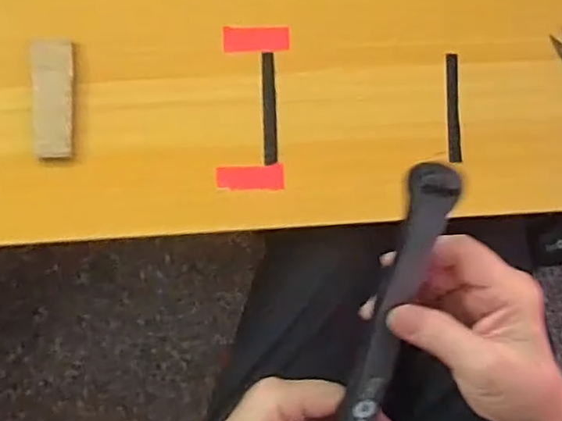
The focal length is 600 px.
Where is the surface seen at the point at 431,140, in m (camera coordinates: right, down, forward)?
(0.114, -0.054, 0.451)

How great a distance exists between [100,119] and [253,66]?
0.382 feet

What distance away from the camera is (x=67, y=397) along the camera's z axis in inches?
38.41

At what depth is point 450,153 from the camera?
0.448 m

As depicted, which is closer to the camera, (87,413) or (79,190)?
(79,190)

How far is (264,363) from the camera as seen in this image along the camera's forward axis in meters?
0.485

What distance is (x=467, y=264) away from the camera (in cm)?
32.1

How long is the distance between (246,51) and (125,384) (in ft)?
2.263

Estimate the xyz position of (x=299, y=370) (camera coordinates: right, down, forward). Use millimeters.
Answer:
(15, 128, 481)

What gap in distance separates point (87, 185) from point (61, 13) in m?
0.123

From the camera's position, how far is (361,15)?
1.522 feet

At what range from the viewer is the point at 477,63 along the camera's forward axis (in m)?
0.468

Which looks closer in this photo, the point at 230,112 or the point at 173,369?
the point at 230,112

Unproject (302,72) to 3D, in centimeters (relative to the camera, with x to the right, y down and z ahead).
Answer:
(1.7, -10.4, 45.6)

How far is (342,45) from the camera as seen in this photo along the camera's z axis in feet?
1.510

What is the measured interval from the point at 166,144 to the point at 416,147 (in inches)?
7.25

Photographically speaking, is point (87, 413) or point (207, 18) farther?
point (87, 413)

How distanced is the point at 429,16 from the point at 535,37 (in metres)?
0.086

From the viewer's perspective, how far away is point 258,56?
1.496 feet

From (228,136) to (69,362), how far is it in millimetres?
675

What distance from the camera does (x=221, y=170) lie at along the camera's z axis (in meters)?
0.442
